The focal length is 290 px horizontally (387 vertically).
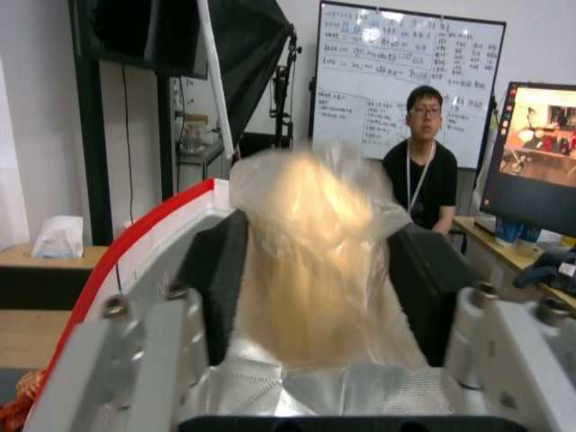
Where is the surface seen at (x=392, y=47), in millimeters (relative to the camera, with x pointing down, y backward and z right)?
(-952, -2193, 779)

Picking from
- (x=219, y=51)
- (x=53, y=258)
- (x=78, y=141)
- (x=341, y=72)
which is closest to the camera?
(x=53, y=258)

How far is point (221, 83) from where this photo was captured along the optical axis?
1.105 metres

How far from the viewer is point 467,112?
233.0cm

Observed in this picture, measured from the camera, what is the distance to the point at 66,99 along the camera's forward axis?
0.793 metres

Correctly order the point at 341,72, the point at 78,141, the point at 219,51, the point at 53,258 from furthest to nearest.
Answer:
the point at 341,72 > the point at 219,51 > the point at 78,141 > the point at 53,258

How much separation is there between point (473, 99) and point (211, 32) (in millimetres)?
2155

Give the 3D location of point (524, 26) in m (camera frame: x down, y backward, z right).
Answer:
(-1.071, -2.192, 1.771)

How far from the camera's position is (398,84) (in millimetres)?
2257

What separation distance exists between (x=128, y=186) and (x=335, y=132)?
1.645m

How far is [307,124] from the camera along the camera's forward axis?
2411mm

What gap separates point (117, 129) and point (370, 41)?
1.832 meters

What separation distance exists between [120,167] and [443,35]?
2.278 m

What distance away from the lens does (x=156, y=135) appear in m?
1.335

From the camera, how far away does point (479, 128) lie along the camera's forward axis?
237.1cm

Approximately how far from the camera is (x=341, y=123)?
2.336 metres

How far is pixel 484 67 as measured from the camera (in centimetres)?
223.5

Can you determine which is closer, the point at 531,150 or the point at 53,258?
the point at 53,258

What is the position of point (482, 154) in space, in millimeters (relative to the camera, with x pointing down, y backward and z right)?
(-382, -2434, 1622)

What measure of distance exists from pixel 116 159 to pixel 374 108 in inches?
73.62

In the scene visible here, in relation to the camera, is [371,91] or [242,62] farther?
[371,91]

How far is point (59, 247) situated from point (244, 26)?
83.1cm

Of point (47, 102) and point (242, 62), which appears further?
point (242, 62)
